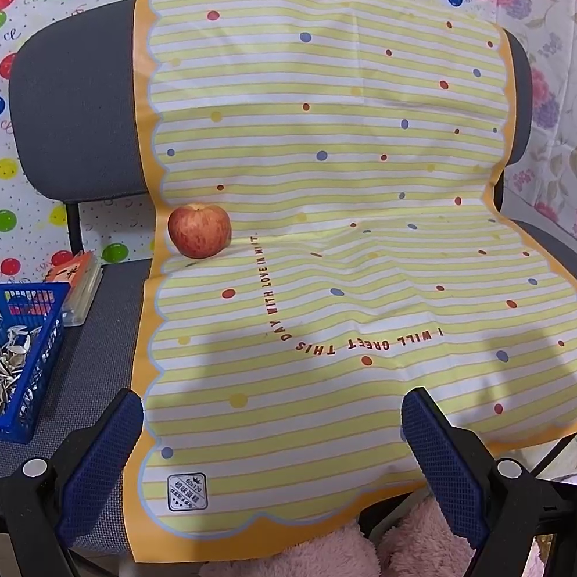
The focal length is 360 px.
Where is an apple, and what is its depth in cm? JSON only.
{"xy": [200, 230], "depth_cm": 42.5}
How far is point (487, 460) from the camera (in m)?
0.070
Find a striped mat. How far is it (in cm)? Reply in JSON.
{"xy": [325, 250], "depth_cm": 46.7}
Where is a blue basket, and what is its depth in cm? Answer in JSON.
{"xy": [0, 355], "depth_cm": 29.9}
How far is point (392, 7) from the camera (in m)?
0.370
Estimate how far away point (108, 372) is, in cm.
31.4
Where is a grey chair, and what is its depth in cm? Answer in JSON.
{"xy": [75, 111], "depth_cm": 36.5}
